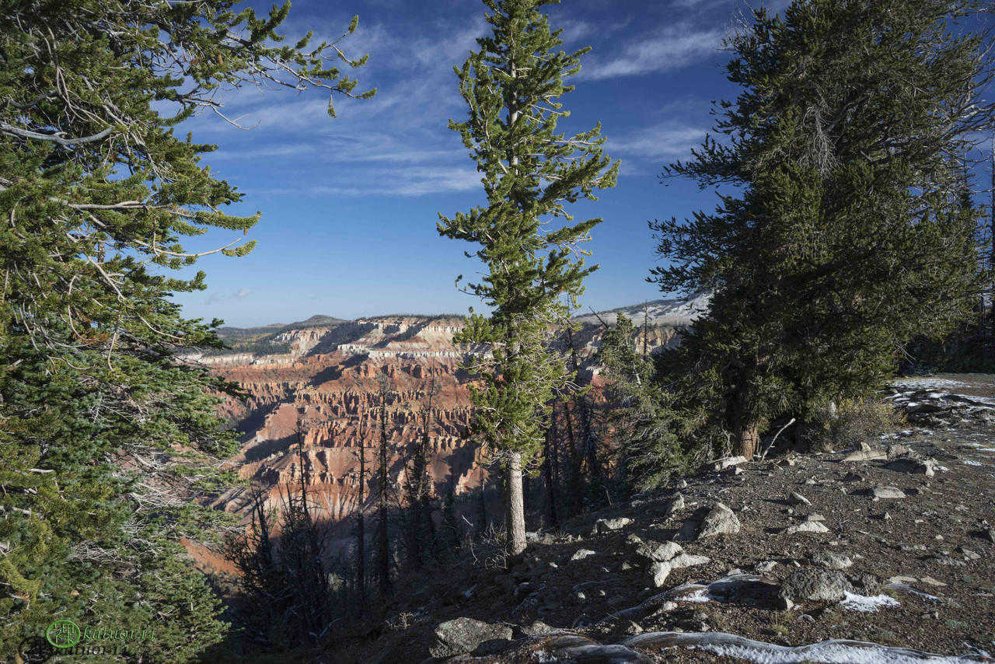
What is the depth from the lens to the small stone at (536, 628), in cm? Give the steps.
Edges: (521, 633), (557, 628)
Physical size parallel to the image plane: about 37.4 cm
Size in pixels = sqrt((557 - 521)^2 + (633 - 628)^2) = 36 px
Focal length: about 450 px
Depth = focal length * physical size / size in pixels = 450 * 37.4 / 36 = 467.5 cm
